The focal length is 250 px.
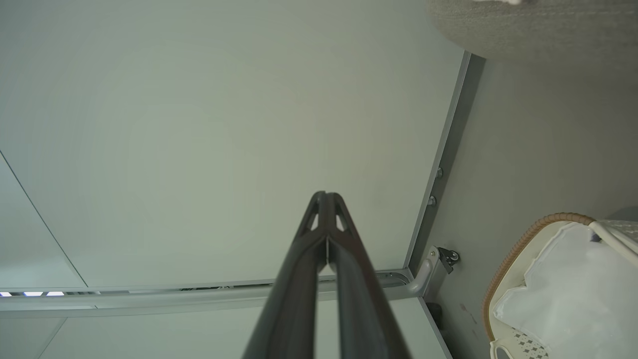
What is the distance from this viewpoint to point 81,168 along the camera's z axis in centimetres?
61.4

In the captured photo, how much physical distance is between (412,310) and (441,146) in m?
0.52

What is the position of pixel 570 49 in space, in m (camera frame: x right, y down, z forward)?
(0.177, -0.091, 0.160)

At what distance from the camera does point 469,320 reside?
0.68 m

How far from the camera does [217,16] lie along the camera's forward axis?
0.50 meters

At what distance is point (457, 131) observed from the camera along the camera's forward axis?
0.72m

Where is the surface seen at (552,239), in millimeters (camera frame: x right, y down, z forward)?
(341, 88, 341)

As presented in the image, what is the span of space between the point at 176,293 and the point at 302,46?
0.83m

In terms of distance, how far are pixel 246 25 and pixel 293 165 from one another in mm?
350

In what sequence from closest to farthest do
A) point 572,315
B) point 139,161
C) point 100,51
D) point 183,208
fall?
1. point 572,315
2. point 100,51
3. point 139,161
4. point 183,208

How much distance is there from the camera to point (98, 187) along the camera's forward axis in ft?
2.12

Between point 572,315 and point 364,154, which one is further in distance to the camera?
point 364,154

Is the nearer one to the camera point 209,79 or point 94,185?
point 209,79

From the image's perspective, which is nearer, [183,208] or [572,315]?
[572,315]

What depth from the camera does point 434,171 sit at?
0.74 m

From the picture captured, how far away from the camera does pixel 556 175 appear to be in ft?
1.46

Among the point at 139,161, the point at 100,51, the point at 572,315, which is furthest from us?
the point at 139,161

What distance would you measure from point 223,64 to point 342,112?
0.996ft

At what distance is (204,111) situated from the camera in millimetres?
592

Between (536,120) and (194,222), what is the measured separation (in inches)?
35.32

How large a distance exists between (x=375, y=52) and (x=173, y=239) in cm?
79.0

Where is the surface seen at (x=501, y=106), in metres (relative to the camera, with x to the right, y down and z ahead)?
(0.434, -0.171, 0.566)

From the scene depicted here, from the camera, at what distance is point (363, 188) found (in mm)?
746
